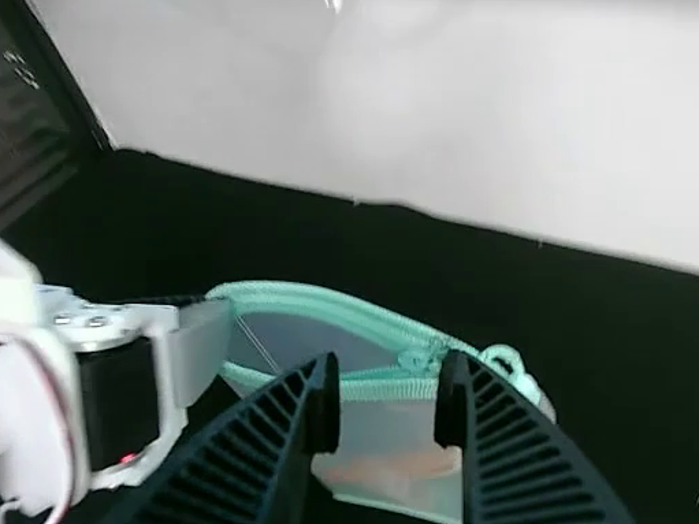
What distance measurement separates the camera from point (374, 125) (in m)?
0.524

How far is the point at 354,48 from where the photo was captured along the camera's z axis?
0.471m

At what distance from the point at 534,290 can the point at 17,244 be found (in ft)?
1.732

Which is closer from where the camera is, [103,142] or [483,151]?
[483,151]

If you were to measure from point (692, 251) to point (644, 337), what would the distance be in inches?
3.23

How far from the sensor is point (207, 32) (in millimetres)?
526

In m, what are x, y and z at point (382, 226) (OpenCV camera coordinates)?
(0.031, -0.034, 0.580)

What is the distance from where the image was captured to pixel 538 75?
0.420m

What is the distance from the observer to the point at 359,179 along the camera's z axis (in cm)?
58.9

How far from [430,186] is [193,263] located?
23.4 cm

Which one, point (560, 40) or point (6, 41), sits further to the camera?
point (6, 41)

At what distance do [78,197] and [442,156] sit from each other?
418 mm

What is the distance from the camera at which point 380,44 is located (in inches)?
18.05

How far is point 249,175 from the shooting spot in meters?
0.669

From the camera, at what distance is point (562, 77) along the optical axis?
1.353ft

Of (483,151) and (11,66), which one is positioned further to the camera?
(11,66)

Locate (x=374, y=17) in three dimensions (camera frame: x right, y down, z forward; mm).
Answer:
(18, -173, 442)

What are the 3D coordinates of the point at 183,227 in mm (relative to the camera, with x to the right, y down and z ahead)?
(-166, -34, 631)

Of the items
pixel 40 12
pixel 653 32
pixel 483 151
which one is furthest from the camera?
pixel 40 12

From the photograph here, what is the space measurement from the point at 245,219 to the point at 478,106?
26.8cm

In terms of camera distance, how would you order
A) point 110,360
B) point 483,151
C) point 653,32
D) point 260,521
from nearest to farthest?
point 260,521 < point 110,360 < point 653,32 < point 483,151

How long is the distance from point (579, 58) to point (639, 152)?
0.276 ft

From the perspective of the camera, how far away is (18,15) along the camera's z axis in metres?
0.608
